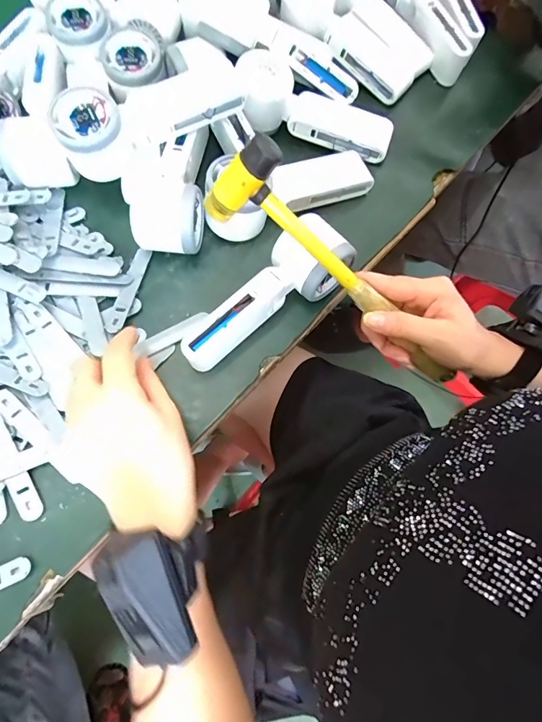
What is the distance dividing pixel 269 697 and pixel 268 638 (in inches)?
4.74

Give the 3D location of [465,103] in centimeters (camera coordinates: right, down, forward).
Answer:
(23.0, -30.5, 48.4)

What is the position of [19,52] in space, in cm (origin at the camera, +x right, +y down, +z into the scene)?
(-25.2, -30.9, 41.0)

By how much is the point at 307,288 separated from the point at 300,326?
0.126ft

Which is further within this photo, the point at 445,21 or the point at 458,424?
the point at 445,21

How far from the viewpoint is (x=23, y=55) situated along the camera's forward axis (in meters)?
0.411

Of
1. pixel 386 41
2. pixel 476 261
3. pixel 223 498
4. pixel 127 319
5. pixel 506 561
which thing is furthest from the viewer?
pixel 223 498

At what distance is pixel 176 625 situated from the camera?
8.16 inches

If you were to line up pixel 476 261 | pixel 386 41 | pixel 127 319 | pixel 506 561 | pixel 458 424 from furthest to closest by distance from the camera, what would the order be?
1. pixel 476 261
2. pixel 386 41
3. pixel 127 319
4. pixel 458 424
5. pixel 506 561

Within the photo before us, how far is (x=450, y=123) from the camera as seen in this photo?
47.3 cm

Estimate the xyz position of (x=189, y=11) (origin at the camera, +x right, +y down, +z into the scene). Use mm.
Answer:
(-84, -362, 422)

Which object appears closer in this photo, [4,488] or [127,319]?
[4,488]

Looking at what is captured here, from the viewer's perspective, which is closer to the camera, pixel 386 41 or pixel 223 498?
pixel 386 41

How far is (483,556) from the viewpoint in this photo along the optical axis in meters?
0.188

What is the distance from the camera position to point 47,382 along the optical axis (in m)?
0.333

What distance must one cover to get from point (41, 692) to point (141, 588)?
0.437m

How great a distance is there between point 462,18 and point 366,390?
43.2 cm

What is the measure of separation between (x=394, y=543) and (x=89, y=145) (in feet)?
1.225

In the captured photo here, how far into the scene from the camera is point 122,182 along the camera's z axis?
0.385 metres

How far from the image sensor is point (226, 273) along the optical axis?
1.255ft

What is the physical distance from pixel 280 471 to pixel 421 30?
1.701ft

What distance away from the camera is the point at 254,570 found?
16.85 inches

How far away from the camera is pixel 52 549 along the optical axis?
305mm
